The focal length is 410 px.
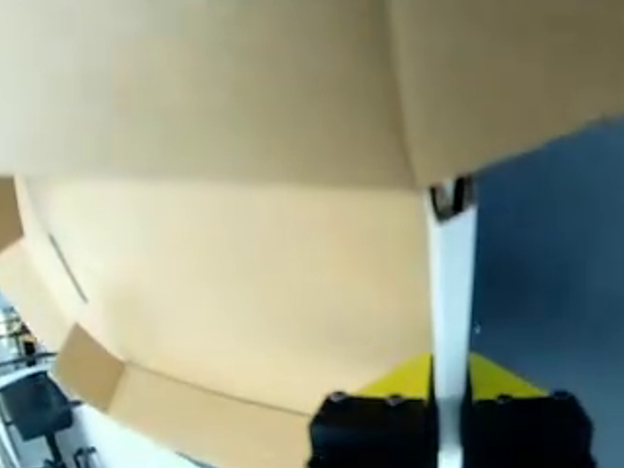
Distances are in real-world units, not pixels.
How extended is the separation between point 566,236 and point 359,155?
0.105m

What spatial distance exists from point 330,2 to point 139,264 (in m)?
0.122

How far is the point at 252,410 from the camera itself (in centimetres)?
18.4

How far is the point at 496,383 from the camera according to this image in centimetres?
8.1

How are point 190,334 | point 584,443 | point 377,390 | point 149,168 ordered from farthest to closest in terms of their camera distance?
point 190,334 → point 149,168 → point 377,390 → point 584,443

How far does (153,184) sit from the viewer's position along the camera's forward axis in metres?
0.136

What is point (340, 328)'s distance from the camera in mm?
130

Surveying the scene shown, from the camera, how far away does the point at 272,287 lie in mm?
133

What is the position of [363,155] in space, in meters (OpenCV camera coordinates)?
(0.013, -0.020, 0.102)

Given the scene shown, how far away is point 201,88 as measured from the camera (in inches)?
4.46

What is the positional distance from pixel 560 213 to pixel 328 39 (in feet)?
0.394

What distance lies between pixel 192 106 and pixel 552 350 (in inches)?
6.65

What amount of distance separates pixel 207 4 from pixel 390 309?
0.340ft

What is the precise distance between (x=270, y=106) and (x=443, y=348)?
75 mm

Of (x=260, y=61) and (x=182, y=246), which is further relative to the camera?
(x=182, y=246)

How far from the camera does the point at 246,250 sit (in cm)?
13.0

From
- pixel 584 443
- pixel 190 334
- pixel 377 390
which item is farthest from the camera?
pixel 190 334

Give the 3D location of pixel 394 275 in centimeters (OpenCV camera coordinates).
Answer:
(2.3, 1.2, 11.1)

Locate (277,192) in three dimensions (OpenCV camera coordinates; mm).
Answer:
(-10, -11, 115)

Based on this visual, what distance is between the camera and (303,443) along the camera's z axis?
167 mm

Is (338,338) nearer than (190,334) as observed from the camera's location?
Yes

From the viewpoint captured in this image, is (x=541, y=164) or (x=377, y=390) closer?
(x=377, y=390)

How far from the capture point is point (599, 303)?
138mm
